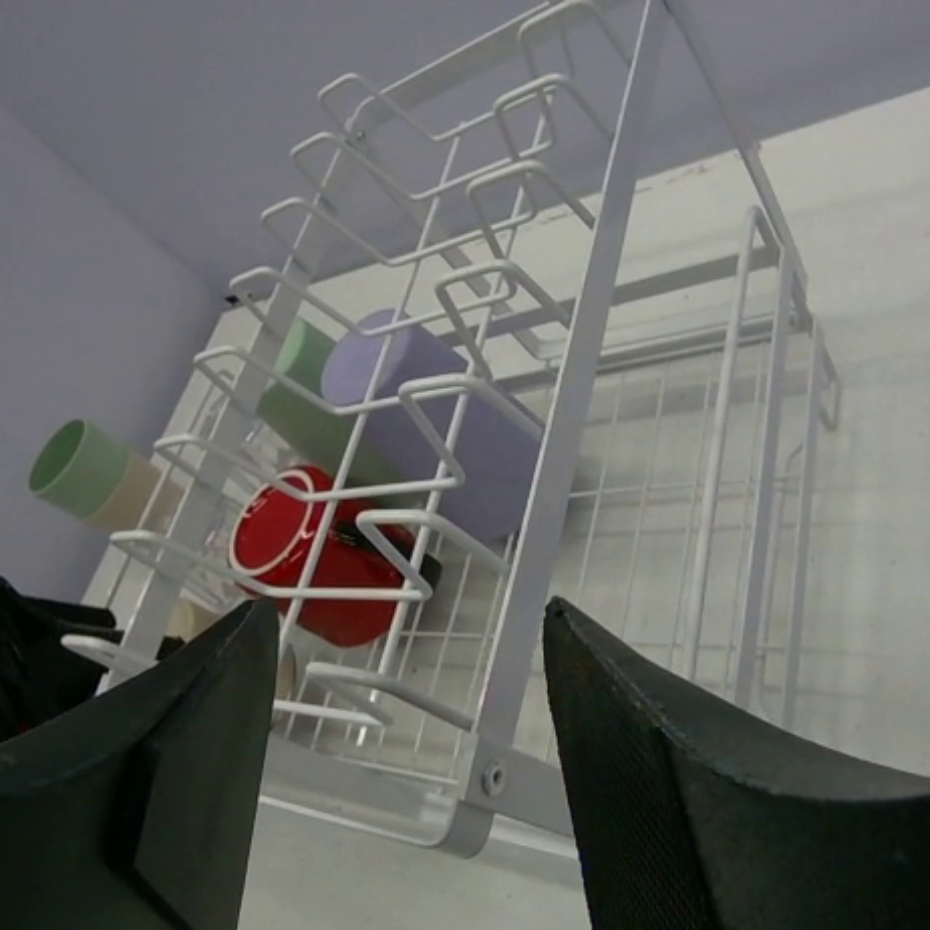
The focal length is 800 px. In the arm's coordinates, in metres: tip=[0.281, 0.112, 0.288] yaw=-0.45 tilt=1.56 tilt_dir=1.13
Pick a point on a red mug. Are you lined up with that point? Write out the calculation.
Red mug: pixel (274, 528)
Going straight down, the gripper lands at: (510, 661)
Error right in the image ≈ -0.206 m
Error up in the image ≈ 0.189 m
Image right, in the arm's axes = (cos(yaw), sin(yaw)) = (cos(-0.45), sin(-0.45)) = (0.900, -0.435)
Image up, in the arm's axes = (-sin(yaw), cos(yaw)) = (0.435, 0.900)
Move = error right · image right + error up · image up = -0.206 · (0.900, -0.435) + 0.189 · (0.435, 0.900) = (-0.103, 0.260) m
New position = tip + move = (0.281, 0.112) + (-0.103, 0.260) = (0.178, 0.372) m
Length of the move = √((-0.103)² + 0.260²) = 0.280 m
Lined up (within 0.02 m)? 0.280 ≥ 0.02, so no
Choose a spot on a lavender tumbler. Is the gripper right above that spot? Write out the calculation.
Lavender tumbler: pixel (494, 451)
Going straight down, the gripper lands at: (510, 661)
Error right in the image ≈ -0.080 m
Error up in the image ≈ 0.204 m
Image right, in the arm's axes = (cos(yaw), sin(yaw)) = (cos(-0.45), sin(-0.45)) = (0.900, -0.435)
Image up, in the arm's axes = (-sin(yaw), cos(yaw)) = (0.435, 0.900)
Move = error right · image right + error up · image up = -0.080 · (0.900, -0.435) + 0.204 · (0.435, 0.900) = (0.017, 0.218) m
New position = tip + move = (0.281, 0.112) + (0.017, 0.218) = (0.298, 0.330) m
Length of the move = √(0.017² + 0.218²) = 0.219 m
Lined up (within 0.02 m)? 0.219 ≥ 0.02, so no
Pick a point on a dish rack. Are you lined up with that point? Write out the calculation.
Dish rack: pixel (677, 421)
Going straight down, the gripper lands at: (510, 661)
Error right in the image ≈ -0.005 m, after correcting for the viewing angle (in raw pixels, the point is right of the landing spot)
Error up in the image ≈ 0.253 m
Image right, in the arm's axes = (cos(yaw), sin(yaw)) = (cos(-0.45), sin(-0.45)) = (0.900, -0.435)
Image up, in the arm's axes = (-sin(yaw), cos(yaw)) = (0.435, 0.900)
Move = error right · image right + error up · image up = -0.005 · (0.900, -0.435) + 0.253 · (0.435, 0.900) = (0.106, 0.230) m
New position = tip + move = (0.281, 0.112) + (0.106, 0.230) = (0.387, 0.342) m
Length of the move = √(0.106² + 0.230²) = 0.253 m
Lined up (within 0.02 m)? 0.253 ≥ 0.02, so no
